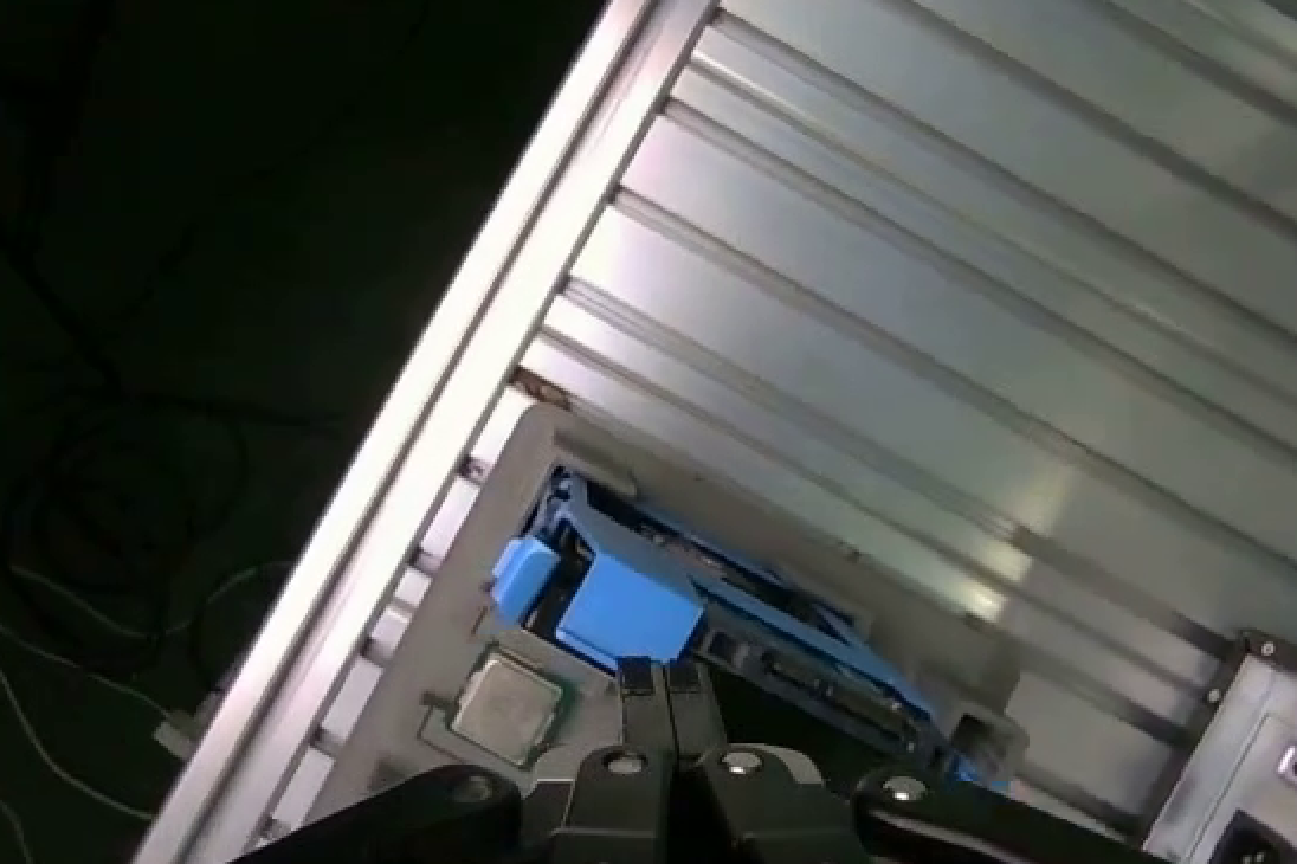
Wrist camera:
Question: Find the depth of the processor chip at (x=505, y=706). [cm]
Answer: ~34.4 cm

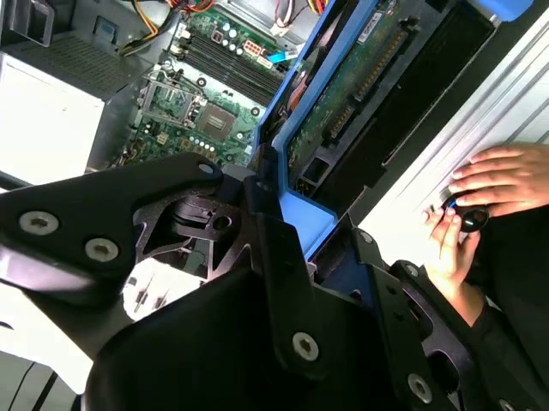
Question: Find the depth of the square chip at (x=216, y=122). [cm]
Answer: ~43.9 cm

